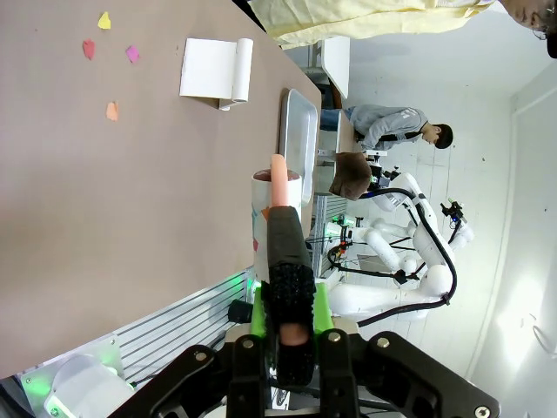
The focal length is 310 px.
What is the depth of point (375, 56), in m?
3.18
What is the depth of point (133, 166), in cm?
39.9
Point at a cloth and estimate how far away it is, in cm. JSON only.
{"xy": [352, 176], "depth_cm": 97.3}
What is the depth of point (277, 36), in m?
0.77
